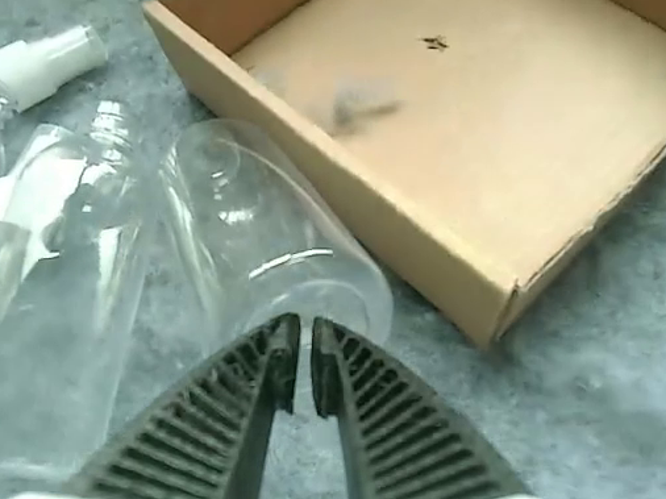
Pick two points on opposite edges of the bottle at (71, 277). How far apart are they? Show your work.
True span: about 12.0 cm
Endpoints: (0, 471), (127, 129)
Apparent span = sqrt((127 - 0)^2 + (471 - 129)^2) = 365 px
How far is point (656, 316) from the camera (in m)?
0.18
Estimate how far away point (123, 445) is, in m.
0.09
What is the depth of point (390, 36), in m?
0.24
